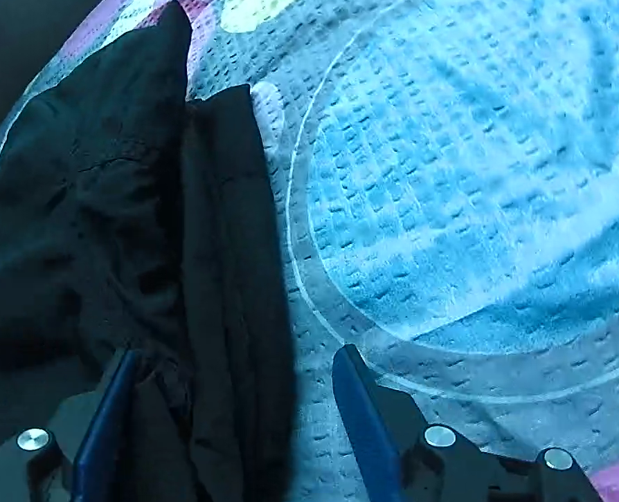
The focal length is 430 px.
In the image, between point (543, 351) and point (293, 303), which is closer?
point (543, 351)

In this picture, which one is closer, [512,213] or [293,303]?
[512,213]

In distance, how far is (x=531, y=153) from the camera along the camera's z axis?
11.4cm

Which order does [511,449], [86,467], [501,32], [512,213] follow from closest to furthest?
[86,467], [511,449], [512,213], [501,32]

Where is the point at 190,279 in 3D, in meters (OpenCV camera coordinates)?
(-0.039, 0.009, 0.137)

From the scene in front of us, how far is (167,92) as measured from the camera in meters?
0.173

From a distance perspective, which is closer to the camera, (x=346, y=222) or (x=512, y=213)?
(x=512, y=213)

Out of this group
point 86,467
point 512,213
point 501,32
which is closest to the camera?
point 86,467

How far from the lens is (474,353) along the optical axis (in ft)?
0.336

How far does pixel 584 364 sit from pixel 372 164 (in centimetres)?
9.5

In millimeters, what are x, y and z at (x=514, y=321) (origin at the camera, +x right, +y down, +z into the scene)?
(52, 17, 100)

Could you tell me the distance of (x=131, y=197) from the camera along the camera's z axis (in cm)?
14.6

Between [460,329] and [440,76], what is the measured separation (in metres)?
0.091

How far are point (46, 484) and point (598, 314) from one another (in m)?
0.124

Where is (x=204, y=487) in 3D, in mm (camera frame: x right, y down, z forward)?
(-26, 64, 103)

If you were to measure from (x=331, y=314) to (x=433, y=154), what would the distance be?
0.061 meters

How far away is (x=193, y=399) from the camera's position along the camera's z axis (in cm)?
11.6

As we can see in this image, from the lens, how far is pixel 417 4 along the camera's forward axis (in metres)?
0.163

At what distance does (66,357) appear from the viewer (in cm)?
14.4

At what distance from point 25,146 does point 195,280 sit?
14.8cm

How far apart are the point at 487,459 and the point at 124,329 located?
0.112 metres

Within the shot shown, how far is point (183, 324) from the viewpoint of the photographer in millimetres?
130

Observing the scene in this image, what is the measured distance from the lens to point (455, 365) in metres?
0.104
